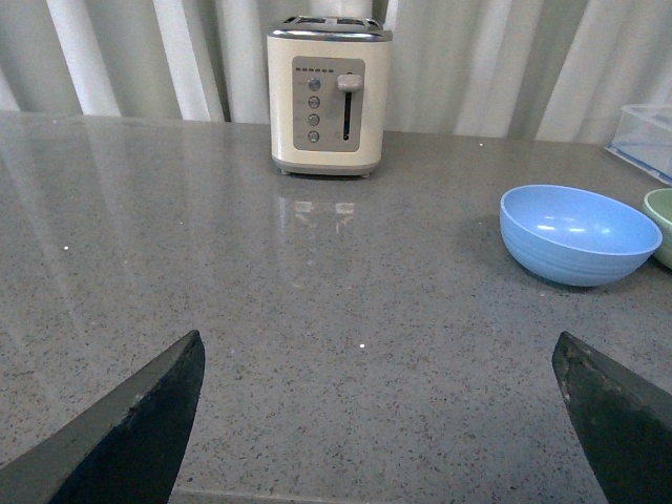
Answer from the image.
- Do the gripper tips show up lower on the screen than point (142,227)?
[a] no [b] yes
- [b]
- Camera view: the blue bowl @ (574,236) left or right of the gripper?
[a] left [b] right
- [b]
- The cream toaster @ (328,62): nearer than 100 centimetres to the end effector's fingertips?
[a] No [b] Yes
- [b]
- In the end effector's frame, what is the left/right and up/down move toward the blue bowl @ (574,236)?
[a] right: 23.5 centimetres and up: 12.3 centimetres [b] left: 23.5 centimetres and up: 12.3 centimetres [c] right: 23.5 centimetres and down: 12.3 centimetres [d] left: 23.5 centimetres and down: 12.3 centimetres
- [c]
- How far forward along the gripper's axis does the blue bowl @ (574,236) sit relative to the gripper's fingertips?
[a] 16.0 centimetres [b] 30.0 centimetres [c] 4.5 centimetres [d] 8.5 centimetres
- [b]
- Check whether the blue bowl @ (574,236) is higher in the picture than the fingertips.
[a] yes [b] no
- [a]
